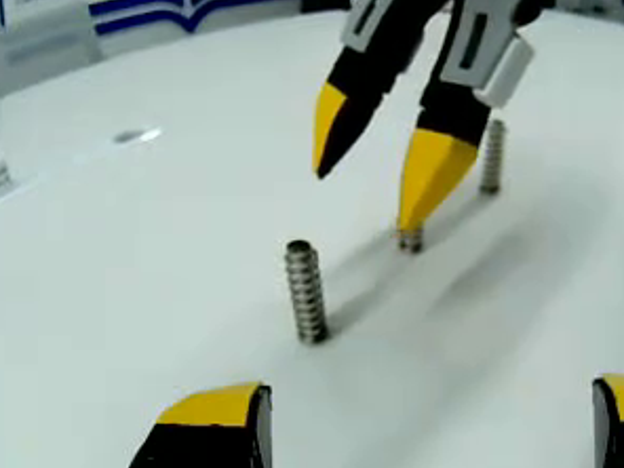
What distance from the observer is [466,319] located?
0.741ft

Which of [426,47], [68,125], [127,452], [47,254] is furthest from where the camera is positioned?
[426,47]

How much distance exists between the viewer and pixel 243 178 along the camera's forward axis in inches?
15.06

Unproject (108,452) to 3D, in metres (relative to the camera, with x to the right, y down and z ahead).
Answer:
(-0.101, 0.103, 0.178)

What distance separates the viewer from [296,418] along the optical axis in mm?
191

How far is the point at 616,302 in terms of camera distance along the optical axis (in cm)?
21.4

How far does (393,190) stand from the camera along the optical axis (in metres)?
0.343

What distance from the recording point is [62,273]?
28.9 cm

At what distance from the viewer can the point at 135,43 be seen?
194.2 cm

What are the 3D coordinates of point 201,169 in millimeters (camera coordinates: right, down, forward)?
(-103, -56, 401)

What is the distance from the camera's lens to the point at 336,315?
24.2 centimetres

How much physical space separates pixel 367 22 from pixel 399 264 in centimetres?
14.3

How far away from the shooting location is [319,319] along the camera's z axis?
0.730ft

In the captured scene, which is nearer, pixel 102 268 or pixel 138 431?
pixel 138 431

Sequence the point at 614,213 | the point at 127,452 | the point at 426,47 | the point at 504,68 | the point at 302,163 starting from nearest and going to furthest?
the point at 504,68, the point at 127,452, the point at 614,213, the point at 302,163, the point at 426,47

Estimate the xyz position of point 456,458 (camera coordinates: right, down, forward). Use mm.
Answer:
(54, 96, 163)

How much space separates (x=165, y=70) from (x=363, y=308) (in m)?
0.677

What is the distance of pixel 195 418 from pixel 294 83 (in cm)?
57.3

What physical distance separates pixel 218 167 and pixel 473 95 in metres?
0.282

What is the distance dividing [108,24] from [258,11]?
34.04 inches

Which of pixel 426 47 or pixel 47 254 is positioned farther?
pixel 426 47
